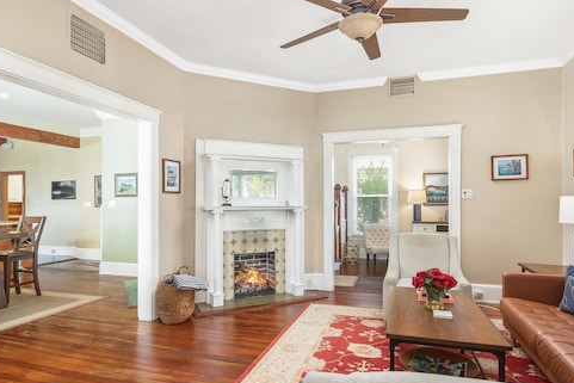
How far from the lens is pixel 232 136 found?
4.51 meters

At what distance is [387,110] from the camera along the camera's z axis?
15.5ft

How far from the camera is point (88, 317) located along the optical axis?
149 inches

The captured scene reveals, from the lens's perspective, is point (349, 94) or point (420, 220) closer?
point (349, 94)

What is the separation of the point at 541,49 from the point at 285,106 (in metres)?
3.06

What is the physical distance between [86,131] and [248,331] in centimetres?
644

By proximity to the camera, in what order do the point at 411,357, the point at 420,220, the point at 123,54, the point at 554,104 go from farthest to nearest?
the point at 420,220
the point at 554,104
the point at 123,54
the point at 411,357

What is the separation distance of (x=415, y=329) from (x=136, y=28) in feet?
11.8

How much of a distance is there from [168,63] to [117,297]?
122 inches

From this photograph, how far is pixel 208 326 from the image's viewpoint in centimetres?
350

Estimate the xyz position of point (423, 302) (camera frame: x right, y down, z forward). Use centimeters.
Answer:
(106, 87, 264)

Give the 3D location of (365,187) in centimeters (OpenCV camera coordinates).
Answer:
(180, -8, 776)

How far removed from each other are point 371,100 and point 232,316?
11.1 ft

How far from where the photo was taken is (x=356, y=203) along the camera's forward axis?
25.7 ft

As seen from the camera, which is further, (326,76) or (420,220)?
(420,220)

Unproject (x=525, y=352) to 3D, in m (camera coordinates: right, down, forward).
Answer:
(1.84, 1.24, 2.59)

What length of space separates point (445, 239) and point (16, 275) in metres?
5.66

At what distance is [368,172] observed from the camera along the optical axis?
25.4 ft

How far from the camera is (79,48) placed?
9.48ft

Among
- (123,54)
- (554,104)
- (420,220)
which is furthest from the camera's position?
(420,220)

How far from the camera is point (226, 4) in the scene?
2974 millimetres

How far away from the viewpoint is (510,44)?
3.71m

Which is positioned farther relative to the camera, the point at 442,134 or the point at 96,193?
the point at 96,193
